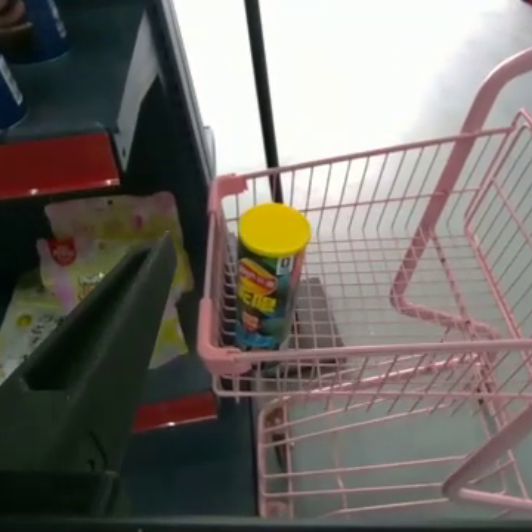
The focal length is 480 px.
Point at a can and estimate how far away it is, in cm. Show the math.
Pixel: (272, 226)
Edges: (238, 275), (299, 277)
Size in pixels = sqrt((299 - 238)**2 + (277 - 275)**2) = 61 px
Real size ~ 6.0 cm
Depth = focal length * real size / size in pixels = 480 * 6.0 / 61 = 47.2 cm
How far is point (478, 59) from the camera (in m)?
2.54
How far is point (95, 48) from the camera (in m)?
0.47
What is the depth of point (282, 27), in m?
2.73
